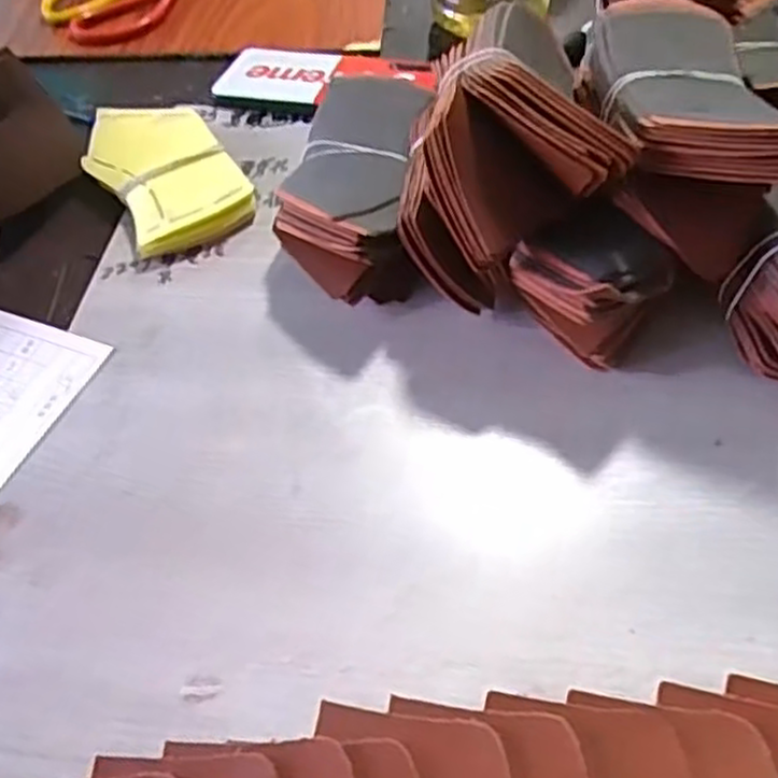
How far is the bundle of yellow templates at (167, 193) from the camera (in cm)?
52.5
